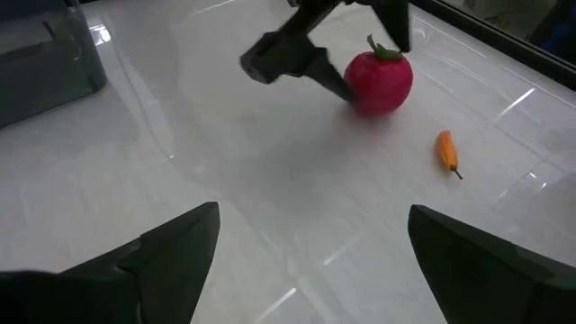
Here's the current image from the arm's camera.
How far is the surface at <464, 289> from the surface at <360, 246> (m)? 0.159
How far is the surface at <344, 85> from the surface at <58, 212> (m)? 0.262
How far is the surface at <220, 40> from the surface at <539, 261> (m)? 0.401
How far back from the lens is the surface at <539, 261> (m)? 0.066
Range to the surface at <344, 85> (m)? 0.261
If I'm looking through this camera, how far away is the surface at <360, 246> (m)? 0.234
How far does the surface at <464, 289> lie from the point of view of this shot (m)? 0.078
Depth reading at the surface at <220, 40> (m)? 0.389
